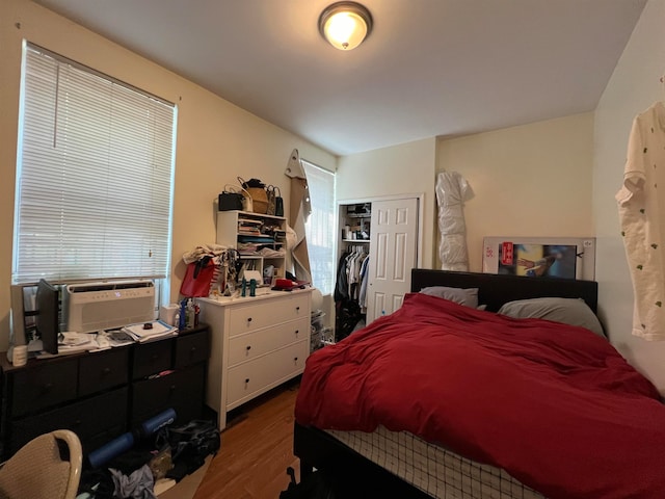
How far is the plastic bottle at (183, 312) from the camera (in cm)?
199.5
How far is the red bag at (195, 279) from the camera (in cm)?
221.9
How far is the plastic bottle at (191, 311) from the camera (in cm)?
205.5
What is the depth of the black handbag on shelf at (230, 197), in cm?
245.3
